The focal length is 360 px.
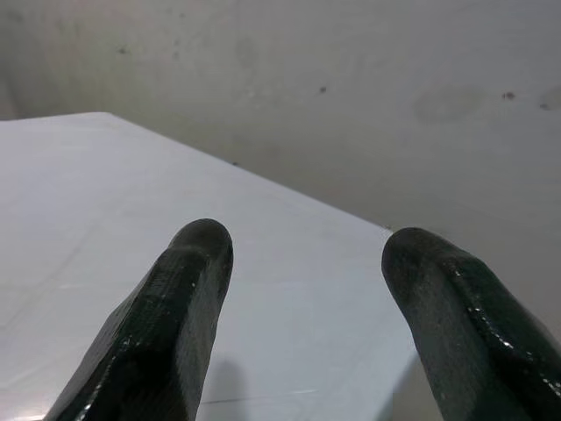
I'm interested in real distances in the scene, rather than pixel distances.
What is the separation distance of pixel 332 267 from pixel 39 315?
0.229 meters

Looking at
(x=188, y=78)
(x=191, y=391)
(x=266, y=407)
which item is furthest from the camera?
(x=188, y=78)

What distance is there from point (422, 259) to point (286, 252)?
0.259 m

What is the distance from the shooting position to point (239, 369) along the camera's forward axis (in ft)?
0.723

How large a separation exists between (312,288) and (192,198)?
0.204 meters

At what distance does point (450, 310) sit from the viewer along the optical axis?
69 millimetres

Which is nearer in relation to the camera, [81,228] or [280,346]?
[280,346]

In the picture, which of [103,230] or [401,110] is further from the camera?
[401,110]

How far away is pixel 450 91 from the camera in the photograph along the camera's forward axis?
1.371 ft

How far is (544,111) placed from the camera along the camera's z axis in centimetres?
36.7

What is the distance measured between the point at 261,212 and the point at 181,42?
550 millimetres

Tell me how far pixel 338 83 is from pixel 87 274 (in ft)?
1.300

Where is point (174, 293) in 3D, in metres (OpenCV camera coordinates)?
(-0.020, 0.015, 0.065)

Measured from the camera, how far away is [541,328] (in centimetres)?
6.1

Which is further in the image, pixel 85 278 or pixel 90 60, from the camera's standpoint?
pixel 90 60

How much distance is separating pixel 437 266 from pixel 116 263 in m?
0.298

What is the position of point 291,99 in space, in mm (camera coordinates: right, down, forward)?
(10, -175, 579)

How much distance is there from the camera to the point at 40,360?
0.222 meters

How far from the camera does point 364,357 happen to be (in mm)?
233

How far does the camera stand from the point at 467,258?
0.075 metres

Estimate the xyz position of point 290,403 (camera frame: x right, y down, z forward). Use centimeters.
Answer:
(0.3, 11.1, 20.3)

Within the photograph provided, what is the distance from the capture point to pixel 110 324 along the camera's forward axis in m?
0.060

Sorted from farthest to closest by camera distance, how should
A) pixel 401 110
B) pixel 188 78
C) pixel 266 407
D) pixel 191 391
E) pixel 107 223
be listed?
pixel 188 78, pixel 401 110, pixel 107 223, pixel 266 407, pixel 191 391
